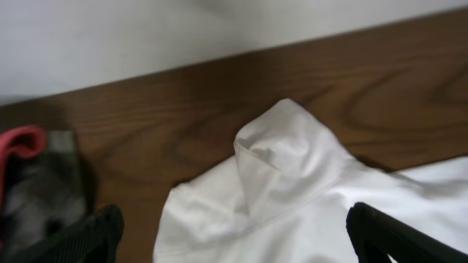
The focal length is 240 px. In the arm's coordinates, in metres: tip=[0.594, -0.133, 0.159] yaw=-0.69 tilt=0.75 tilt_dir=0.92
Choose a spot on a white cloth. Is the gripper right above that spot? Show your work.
White cloth: at (259, 212)
Where the gripper would land: (240, 208)
Error right in the image ≈ 0.020 m
Error up in the image ≈ -0.004 m
Image right, in the arm's axes = (cos(yaw), sin(yaw)) = (cos(-0.69), sin(-0.69)) = (0.771, -0.637)
Image up, in the arm's axes = (-sin(yaw), cos(yaw)) = (0.637, 0.771)
Move = error right × image right + error up × image up = 0.020 × (0.771, -0.637) + (-0.004) × (0.637, 0.771) = (0.013, -0.016) m
Target = tip + move = (0.594, -0.133) + (0.013, -0.016) = (0.607, -0.149) m
Length of the move = √(0.013² + (-0.016)²) = 0.021 m
Lined up (within 0.02 m)? 0.021 ≥ 0.02, so no
